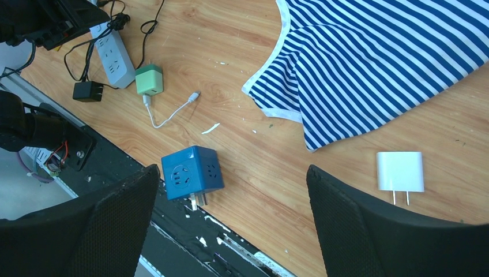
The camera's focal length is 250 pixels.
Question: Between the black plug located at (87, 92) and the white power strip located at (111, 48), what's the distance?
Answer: Best guess: 9.5 cm.

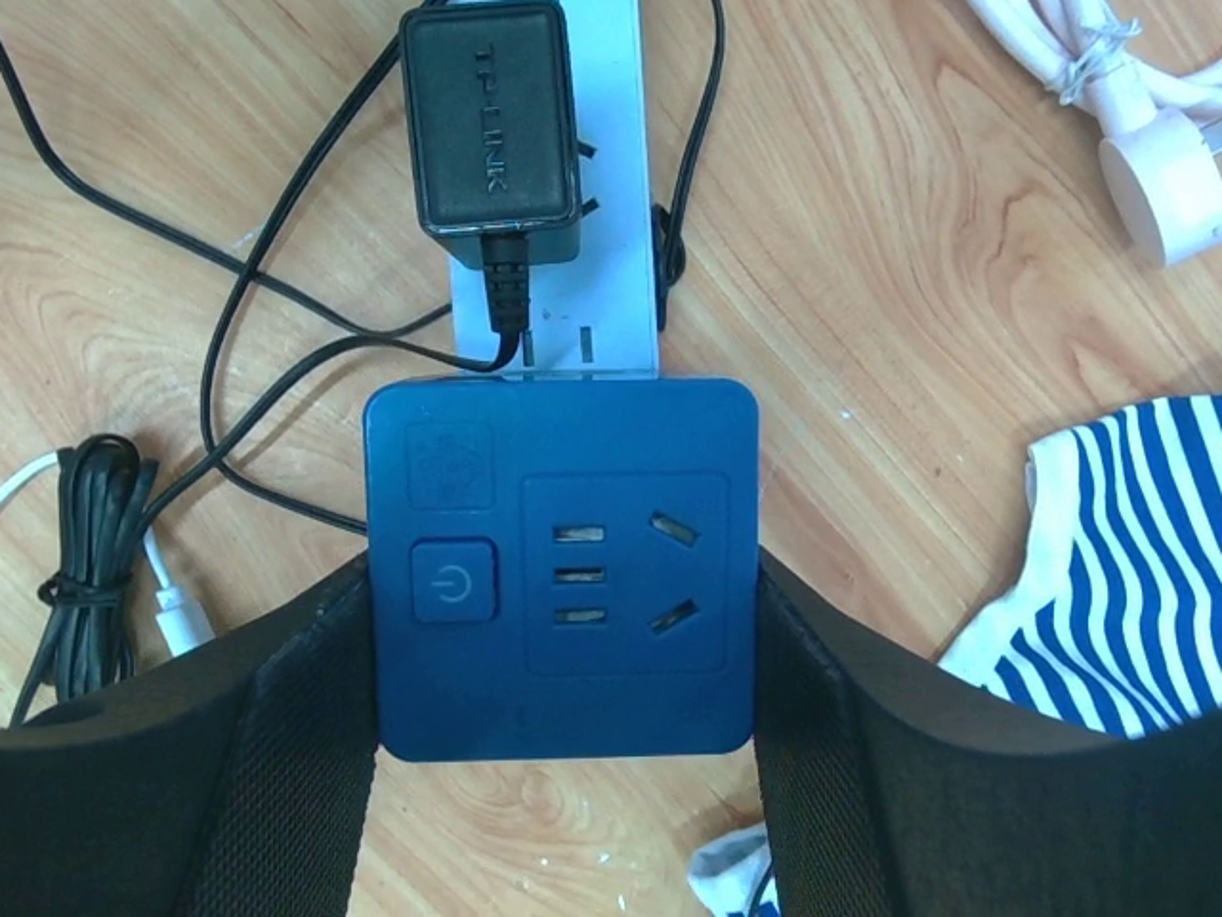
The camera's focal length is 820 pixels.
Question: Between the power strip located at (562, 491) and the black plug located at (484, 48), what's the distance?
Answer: Best guess: 6.9 cm.

